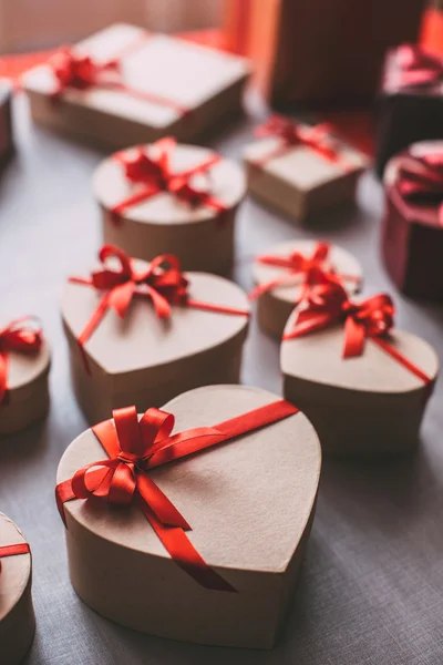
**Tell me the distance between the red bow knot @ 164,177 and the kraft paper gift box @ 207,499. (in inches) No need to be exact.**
Around 15 in

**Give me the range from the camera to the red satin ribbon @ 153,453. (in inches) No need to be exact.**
Around 31 in

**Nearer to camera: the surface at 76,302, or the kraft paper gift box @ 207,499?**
The kraft paper gift box @ 207,499

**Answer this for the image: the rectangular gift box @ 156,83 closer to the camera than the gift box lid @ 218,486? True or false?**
False

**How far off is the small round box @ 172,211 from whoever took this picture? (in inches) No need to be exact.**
Around 41 in

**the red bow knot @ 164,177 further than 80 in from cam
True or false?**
False

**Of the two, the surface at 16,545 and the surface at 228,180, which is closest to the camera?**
The surface at 16,545

